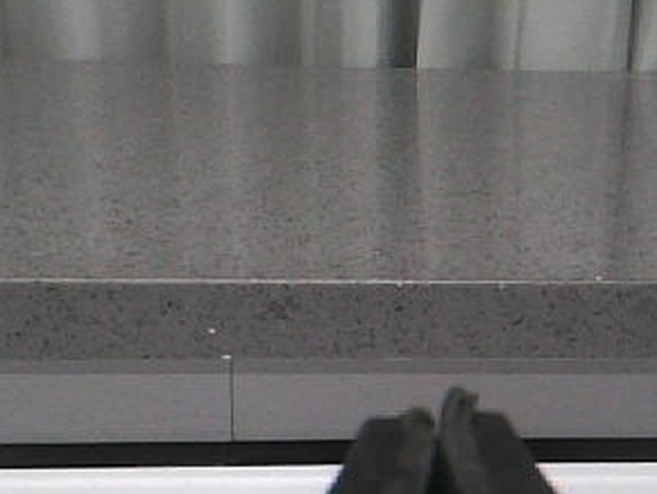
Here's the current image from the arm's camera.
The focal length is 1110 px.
Taking the point at (x=202, y=311) as the reference, the point at (x=646, y=55) is farther away by 60 cm.
The depth of the point at (x=594, y=386) is 53 cm.
Relative to the camera, the point at (x=193, y=263) sits at a depth of 55 cm.
The distance from the camera to the point at (x=379, y=327) is 52 cm.
